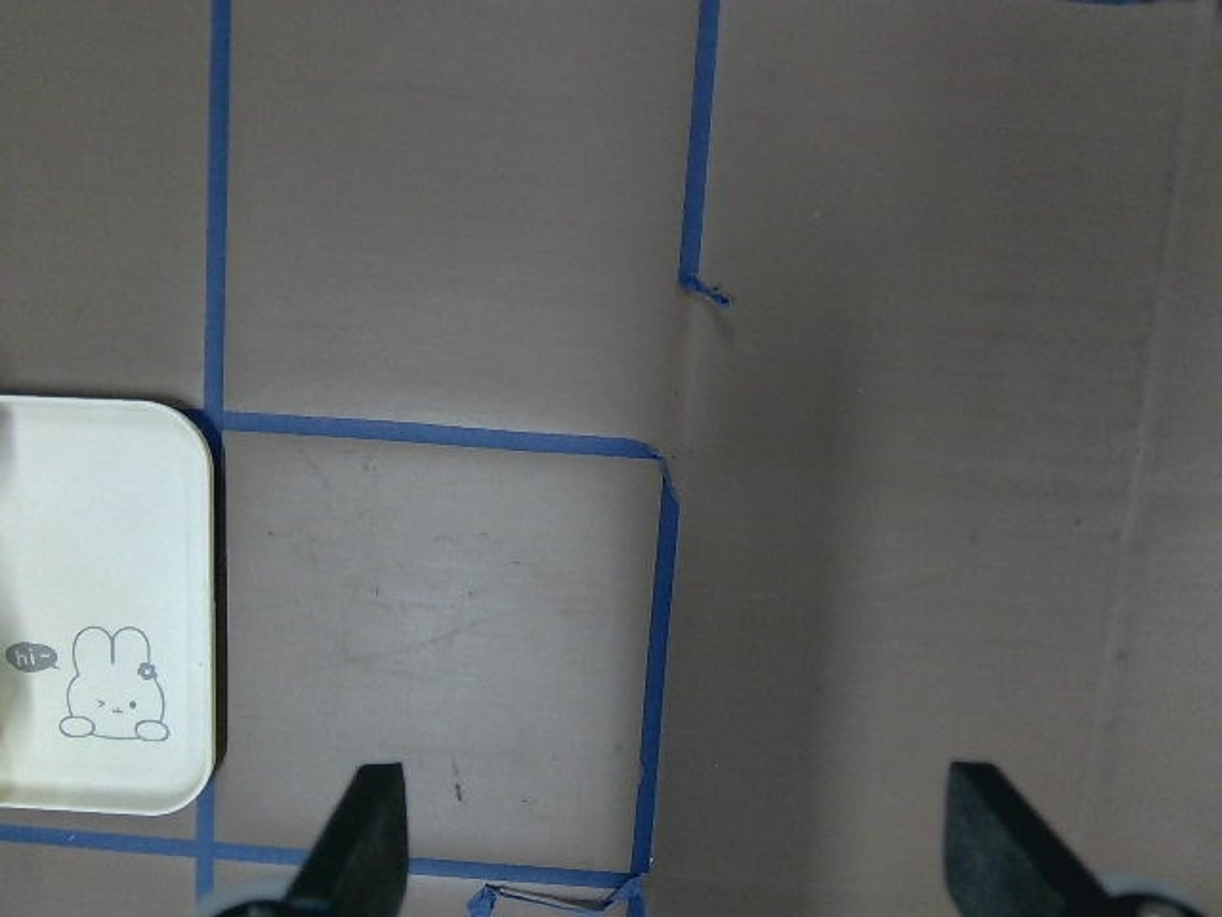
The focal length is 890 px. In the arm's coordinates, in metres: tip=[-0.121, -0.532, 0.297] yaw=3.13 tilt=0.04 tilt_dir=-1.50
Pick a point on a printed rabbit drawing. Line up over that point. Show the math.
Printed rabbit drawing: pixel (117, 702)
Where the gripper would land: (646, 530)
Offset right in the image ≈ -0.288 m
Offset up in the image ≈ -0.088 m
Image right, in the arm's axes = (cos(yaw), sin(yaw)) = (cos(3.13), sin(3.13)) = (-1.000, 0.012)
Image up, in the arm's axes = (-sin(yaw), cos(yaw)) = (-0.012, -1.000)
Move = offset right * image right + offset up * image up = -0.288 * (-1.000, 0.012) + (-0.088) * (-0.012, -1.000) = (0.289, 0.085) m
New position = tip + move = (-0.121, -0.532) + (0.289, 0.085) = (0.168, -0.447) m
Length of the move = sqrt(0.289^2 + 0.085^2) = 0.301 m
Already lined up (within 0.02 m)? 0.301 >= 0.02, so no
